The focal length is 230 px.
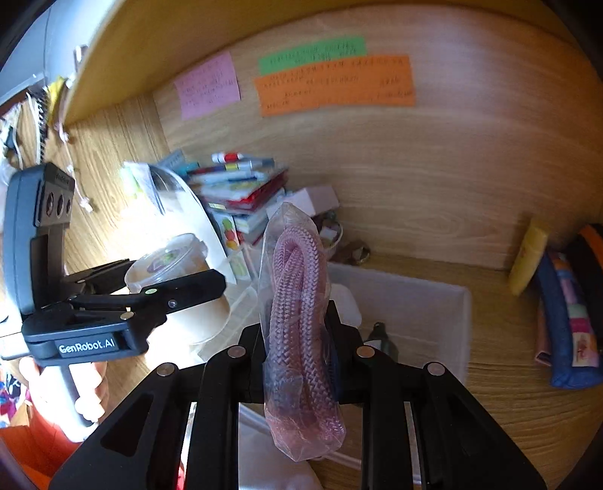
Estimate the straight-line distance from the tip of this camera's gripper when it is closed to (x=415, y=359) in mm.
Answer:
150

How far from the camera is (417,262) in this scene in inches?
11.94

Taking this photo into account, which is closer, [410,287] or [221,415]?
[221,415]

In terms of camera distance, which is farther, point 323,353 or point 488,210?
point 488,210

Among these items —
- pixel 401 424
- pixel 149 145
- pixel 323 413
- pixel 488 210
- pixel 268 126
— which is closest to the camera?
pixel 401 424

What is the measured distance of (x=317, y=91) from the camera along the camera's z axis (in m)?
0.24

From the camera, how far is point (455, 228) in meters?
0.26

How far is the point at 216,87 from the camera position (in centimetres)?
28.4

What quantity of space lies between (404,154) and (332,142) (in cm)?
9.2

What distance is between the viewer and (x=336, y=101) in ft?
0.78

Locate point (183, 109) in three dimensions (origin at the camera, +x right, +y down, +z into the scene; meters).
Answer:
(-0.215, -0.261, 0.337)

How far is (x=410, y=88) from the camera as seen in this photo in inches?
7.39

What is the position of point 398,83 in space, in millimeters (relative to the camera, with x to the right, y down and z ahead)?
(111, -184, 191)

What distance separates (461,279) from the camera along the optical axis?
0.26 m

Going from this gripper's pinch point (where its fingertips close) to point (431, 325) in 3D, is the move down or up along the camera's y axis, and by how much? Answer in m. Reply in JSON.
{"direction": "down", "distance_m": 0.044}

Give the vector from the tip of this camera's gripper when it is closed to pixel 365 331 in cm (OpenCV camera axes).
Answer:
(7.1, 5.1, 10.3)

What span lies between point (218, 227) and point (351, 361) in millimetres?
269

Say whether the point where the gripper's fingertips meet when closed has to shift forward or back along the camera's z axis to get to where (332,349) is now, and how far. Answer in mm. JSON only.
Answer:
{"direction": "back", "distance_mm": 48}

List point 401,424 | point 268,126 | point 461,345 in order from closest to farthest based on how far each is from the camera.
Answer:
point 401,424, point 461,345, point 268,126

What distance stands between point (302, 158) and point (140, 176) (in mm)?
223

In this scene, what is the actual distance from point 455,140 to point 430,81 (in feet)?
0.24

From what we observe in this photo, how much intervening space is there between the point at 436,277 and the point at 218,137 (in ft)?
1.32

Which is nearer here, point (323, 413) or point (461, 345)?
point (323, 413)

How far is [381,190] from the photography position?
0.28 metres

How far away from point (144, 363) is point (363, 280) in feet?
0.98

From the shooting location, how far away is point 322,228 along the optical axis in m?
0.30

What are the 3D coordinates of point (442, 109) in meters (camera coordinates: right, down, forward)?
(0.159, -0.155, 0.185)
